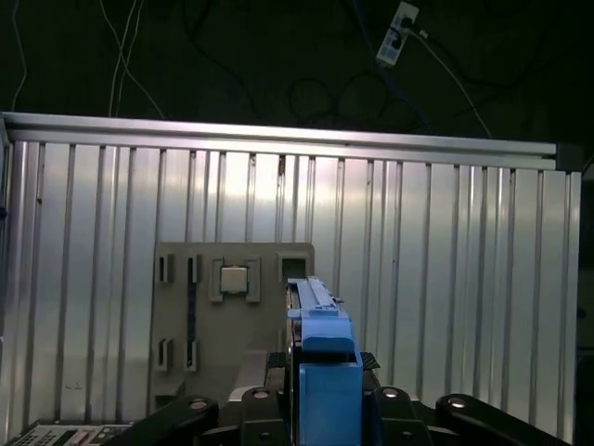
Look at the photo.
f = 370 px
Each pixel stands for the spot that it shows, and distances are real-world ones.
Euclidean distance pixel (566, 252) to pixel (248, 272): 44.3 cm
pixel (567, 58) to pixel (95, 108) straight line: 178.2 cm
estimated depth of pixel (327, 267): 49.5 cm
